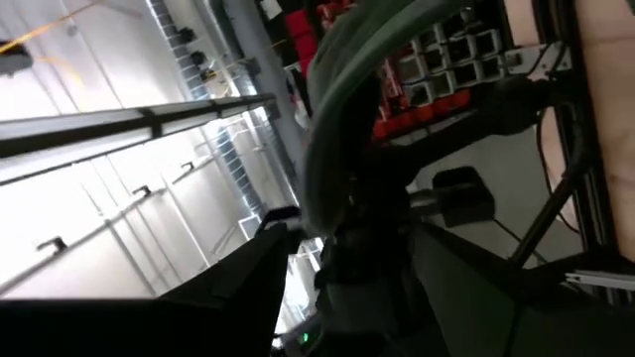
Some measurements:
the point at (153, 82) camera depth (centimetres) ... 351
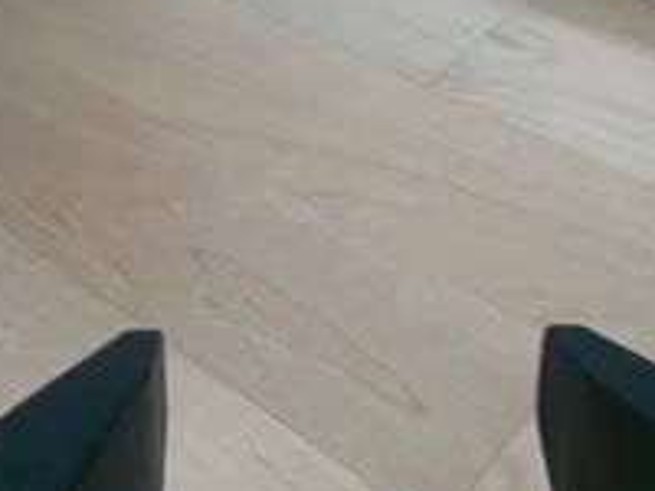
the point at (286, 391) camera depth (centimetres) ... 21
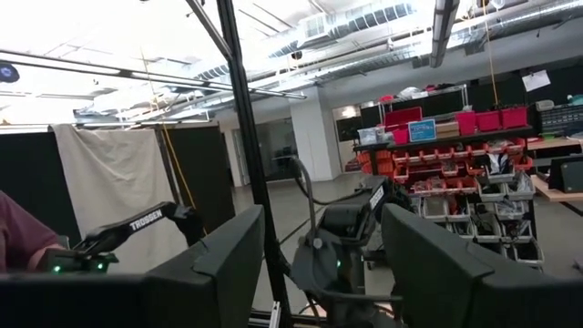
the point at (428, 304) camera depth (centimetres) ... 7
